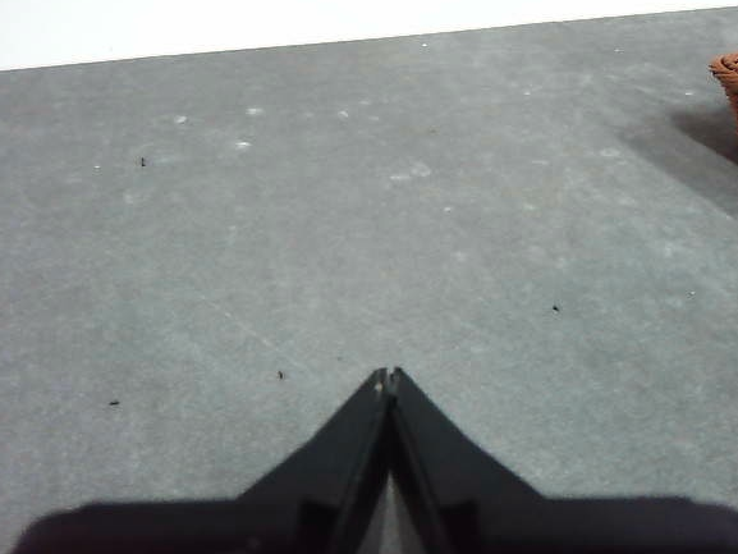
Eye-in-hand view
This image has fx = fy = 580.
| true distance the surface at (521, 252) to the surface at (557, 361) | 0.09 m |
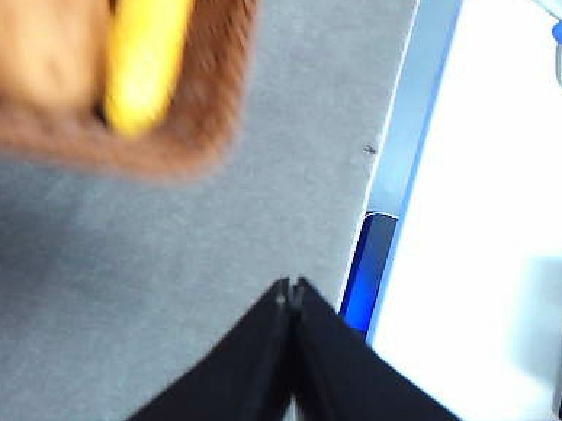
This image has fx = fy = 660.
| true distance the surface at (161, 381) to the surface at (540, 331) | 0.26 m |
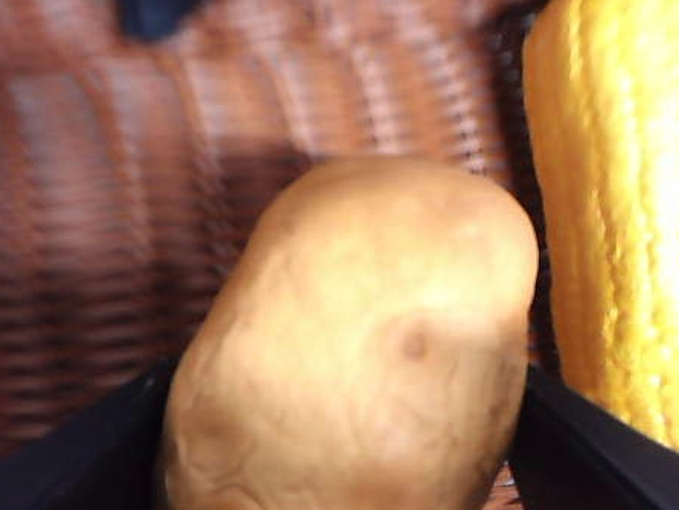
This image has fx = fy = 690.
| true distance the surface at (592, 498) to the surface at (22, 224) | 0.14 m |
